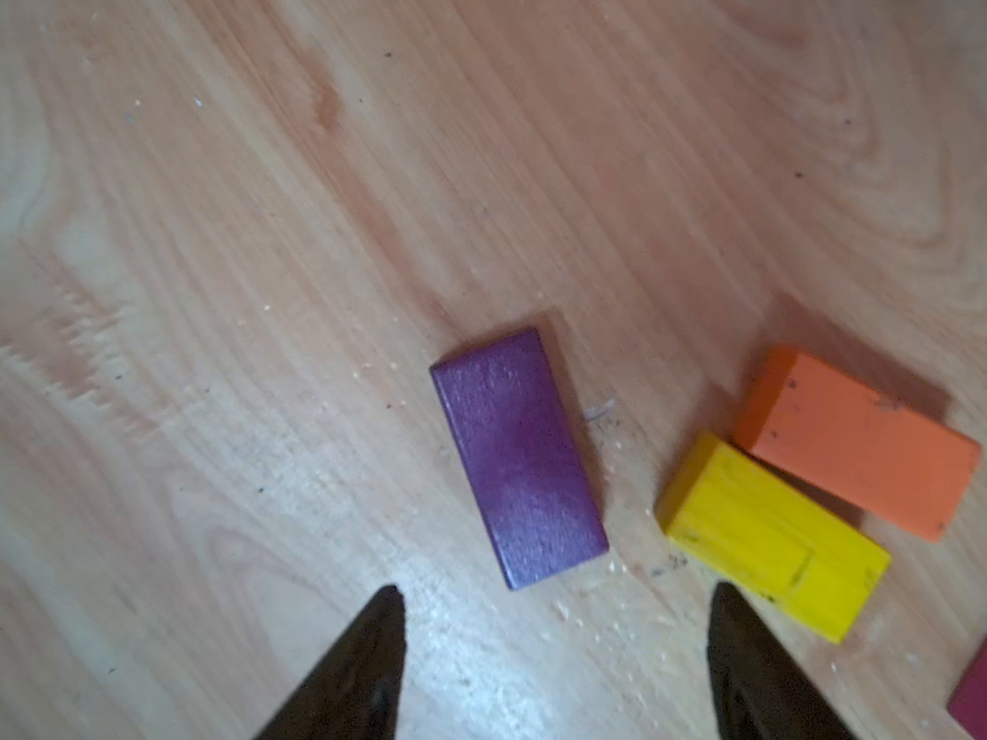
**To drag the small dark purple block at <495, 384> across to the yellow block at <734, 515>, does it go up or down in the image?**
down

**Please say whether the small dark purple block at <495, 384> is too wide for gripper fingers that open to 2 inches. Yes or no?**
no

**Please say whether the small dark purple block at <495, 384> appears left or right of the yellow block at <734, 515> in the photo.**
left

